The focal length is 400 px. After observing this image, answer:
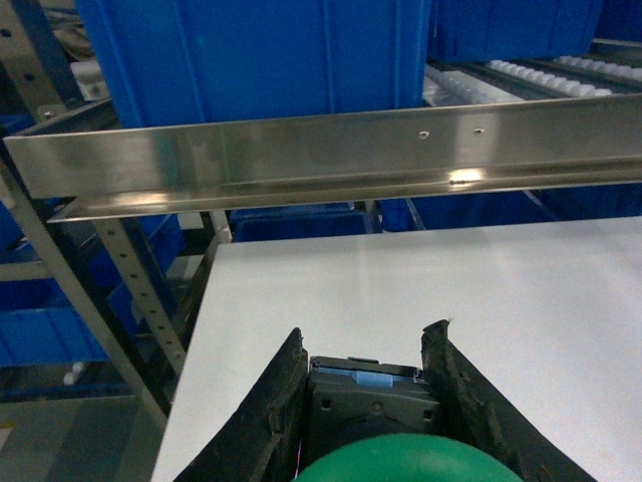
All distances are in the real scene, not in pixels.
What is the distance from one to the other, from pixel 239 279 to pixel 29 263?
41.0 centimetres

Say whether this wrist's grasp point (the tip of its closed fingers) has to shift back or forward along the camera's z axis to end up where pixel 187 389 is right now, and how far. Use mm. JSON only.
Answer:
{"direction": "forward", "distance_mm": 295}

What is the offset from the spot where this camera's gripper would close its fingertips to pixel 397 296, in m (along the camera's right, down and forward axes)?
(0.069, 0.029, 0.356)

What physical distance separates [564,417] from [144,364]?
82.3 cm

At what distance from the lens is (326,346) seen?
41.4 centimetres

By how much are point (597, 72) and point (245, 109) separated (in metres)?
0.688

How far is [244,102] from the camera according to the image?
43.8cm

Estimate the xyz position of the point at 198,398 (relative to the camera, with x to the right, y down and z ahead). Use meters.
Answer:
(-0.126, 0.141, 0.387)

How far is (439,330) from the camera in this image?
0.088 meters

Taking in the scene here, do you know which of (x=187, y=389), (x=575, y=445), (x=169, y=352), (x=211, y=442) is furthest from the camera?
(x=169, y=352)

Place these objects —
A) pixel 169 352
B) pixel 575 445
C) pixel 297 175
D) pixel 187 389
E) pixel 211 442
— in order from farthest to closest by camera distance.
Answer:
1. pixel 169 352
2. pixel 297 175
3. pixel 187 389
4. pixel 575 445
5. pixel 211 442

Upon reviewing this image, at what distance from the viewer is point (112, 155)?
43.1 cm

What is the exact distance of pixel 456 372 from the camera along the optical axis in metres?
0.078

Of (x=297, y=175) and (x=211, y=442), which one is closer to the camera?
(x=211, y=442)

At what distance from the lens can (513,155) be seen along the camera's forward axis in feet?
1.496

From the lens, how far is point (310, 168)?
1.516ft

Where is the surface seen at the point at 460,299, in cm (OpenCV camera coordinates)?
(14.6, 5.4, 44.7)

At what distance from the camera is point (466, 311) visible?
0.435 metres

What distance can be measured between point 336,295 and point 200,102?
0.847 ft

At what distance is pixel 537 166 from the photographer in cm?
47.0

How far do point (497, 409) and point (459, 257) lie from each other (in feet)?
1.460

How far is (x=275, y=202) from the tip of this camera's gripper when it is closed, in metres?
0.366

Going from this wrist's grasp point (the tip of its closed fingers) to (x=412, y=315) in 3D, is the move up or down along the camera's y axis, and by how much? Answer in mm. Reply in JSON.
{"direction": "down", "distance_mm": 47}

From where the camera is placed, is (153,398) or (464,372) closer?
(464,372)

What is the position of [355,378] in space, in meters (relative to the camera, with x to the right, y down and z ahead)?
(0.006, 0.028, 0.088)

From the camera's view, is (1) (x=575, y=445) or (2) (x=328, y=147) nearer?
(1) (x=575, y=445)

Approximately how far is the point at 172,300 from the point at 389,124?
61.7cm
